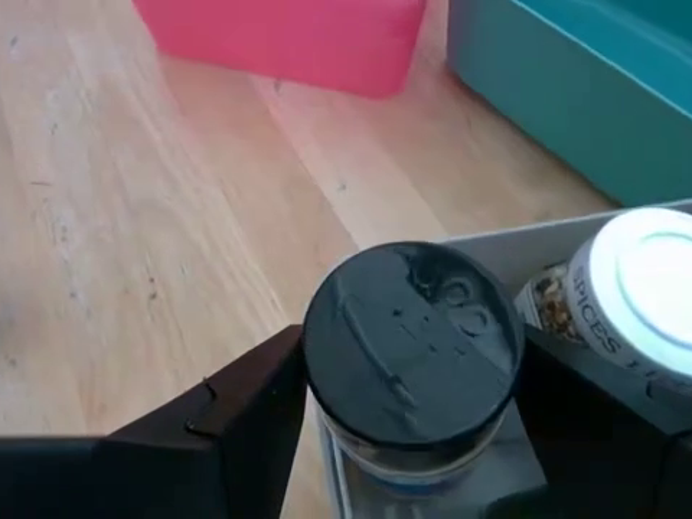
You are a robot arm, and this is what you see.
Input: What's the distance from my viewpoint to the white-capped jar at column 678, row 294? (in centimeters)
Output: 10.4
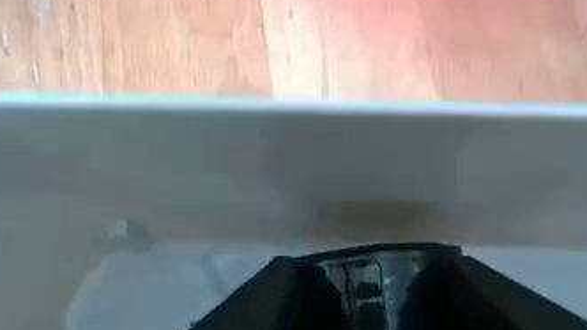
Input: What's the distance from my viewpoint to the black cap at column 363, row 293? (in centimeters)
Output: 8.8
